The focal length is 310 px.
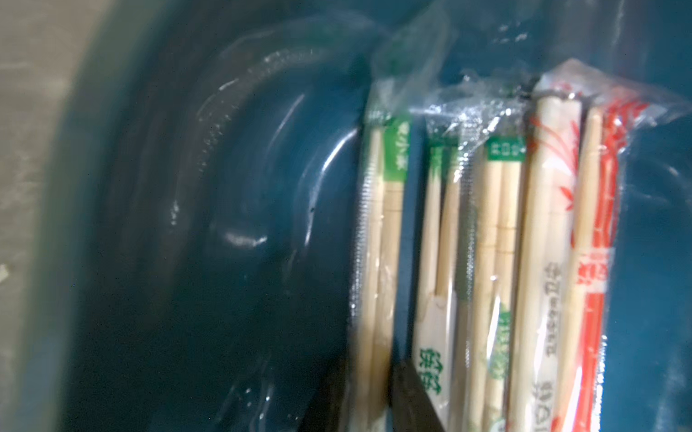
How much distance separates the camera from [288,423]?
0.093 m

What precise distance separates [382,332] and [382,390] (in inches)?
0.56

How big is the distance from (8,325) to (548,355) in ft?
0.498

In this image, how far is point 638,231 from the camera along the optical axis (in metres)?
0.091

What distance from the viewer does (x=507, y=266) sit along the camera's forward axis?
7.9 cm

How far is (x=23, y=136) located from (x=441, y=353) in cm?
12.9

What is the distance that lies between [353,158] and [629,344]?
0.347 feet

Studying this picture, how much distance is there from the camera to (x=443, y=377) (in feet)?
0.276

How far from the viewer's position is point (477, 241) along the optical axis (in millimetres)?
81

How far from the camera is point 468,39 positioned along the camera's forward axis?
0.085 metres

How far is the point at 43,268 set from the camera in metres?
0.094

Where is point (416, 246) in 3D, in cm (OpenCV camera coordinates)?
(2.0, 0.8, 8.6)

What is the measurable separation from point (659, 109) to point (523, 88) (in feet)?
0.143

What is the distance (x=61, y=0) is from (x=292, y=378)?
0.383ft

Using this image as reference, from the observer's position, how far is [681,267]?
0.092m

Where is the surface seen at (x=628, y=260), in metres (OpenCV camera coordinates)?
(0.089, 0.013, 0.092)

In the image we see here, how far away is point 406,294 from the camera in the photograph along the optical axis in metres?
0.087

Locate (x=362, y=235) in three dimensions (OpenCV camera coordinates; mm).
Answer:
(5, 5, 84)
